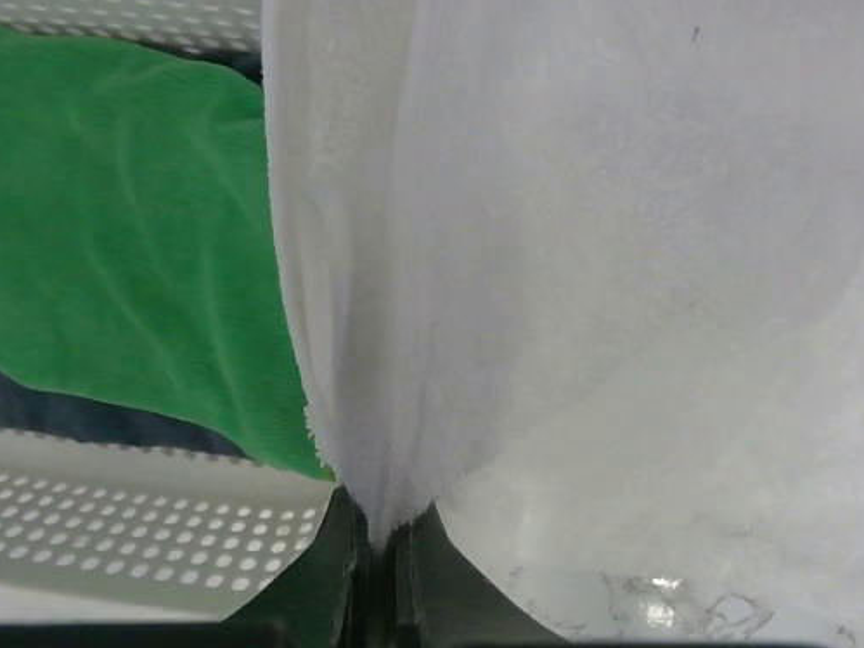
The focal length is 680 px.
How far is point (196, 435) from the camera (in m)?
0.33
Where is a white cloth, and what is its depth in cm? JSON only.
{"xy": [610, 243], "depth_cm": 25.9}
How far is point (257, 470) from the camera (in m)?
0.34
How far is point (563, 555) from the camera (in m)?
0.33
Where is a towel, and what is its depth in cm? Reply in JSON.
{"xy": [51, 203], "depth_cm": 28.2}
